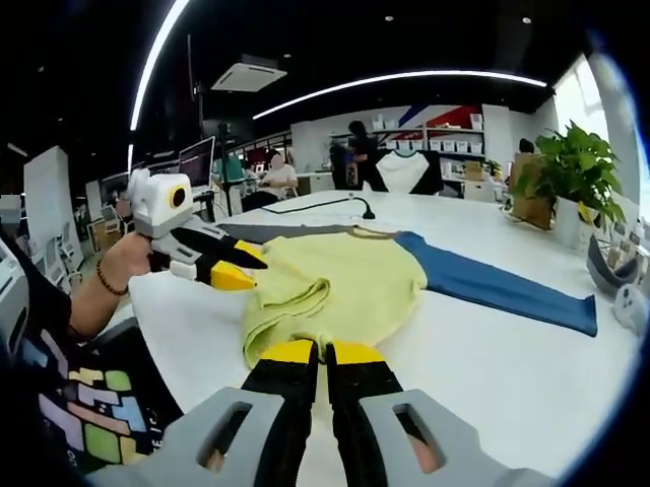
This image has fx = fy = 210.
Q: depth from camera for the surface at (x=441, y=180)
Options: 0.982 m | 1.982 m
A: 0.982 m
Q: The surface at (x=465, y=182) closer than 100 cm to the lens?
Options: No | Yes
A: No
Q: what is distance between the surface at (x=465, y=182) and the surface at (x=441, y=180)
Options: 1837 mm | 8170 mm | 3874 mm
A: 1837 mm
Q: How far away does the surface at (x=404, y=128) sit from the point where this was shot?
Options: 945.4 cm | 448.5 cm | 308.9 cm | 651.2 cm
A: 448.5 cm
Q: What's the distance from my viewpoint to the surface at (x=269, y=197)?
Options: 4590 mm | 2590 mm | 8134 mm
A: 2590 mm
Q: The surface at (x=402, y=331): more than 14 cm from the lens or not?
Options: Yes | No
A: Yes
